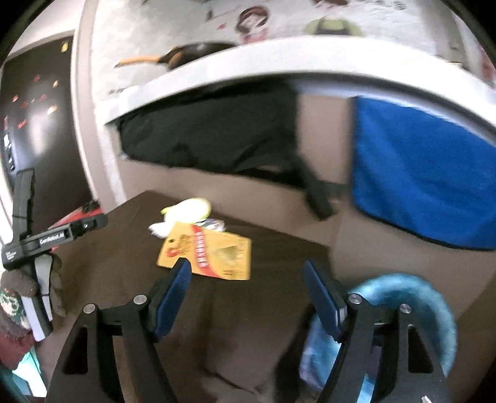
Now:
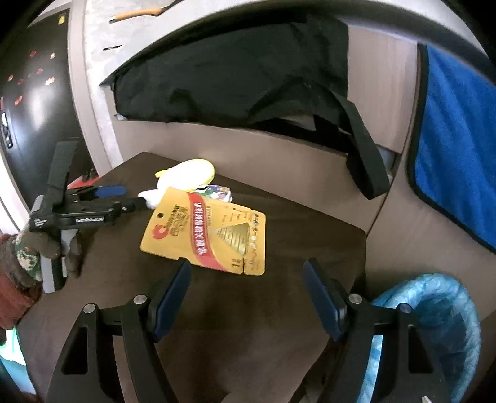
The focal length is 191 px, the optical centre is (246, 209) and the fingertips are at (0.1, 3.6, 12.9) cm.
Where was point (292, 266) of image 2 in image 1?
[269, 274]
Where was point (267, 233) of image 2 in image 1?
[252, 252]
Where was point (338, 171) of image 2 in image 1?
[297, 203]
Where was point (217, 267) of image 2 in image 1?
[214, 276]
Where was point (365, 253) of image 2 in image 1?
[328, 262]
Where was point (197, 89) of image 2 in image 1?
[194, 143]
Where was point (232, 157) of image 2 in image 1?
[222, 196]
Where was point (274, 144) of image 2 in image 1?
[252, 185]
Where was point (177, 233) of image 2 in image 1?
[184, 253]
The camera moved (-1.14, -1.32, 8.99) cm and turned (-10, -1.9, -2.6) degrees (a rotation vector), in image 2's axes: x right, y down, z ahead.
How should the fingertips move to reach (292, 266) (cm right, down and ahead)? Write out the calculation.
In image 1: (269, 274)
Lens distortion: small
Without the rotation = (269, 274) rotated by (10, 1.9, 2.6) degrees = (272, 240)
Disparity in y = 240 − 266 = -26 px
Pixels from centre = 240 − 209 = 31 px
Depth = (focal length × move down − pixels from centre × move ahead) ÷ disparity = (191 × (-1.32) − 31 × 8.99) ÷ (-26) = (-252.12 − 278.69) ÷ (-26) = -530.81 ÷ (-26) = 20.4 cm
Right of the camera ≈ 5.1 cm
Down from the camera ≈ 6.4 cm
Offset = (right, down, depth) − fingertips = (5.1, 6.4, 20.4) − (0.1, 3.6, 12.9) = (5.0, 2.8, 7.5) cm
Would closing now pinch that exact spot? no
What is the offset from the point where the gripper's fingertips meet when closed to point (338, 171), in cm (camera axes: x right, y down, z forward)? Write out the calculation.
In image 1: (297, 203)
Lens distortion: too large to triangulate
Depth ≈ 21.1 cm
Right of the camera ≈ 11.1 cm
Down from the camera ≈ -4.6 cm
Offset = (right, down, depth) − fingertips = (11.1, -4.6, 21.1) − (0.1, 3.6, 12.9) = (11.0, -8.2, 8.2) cm
Would closing now pinch that exact spot? no
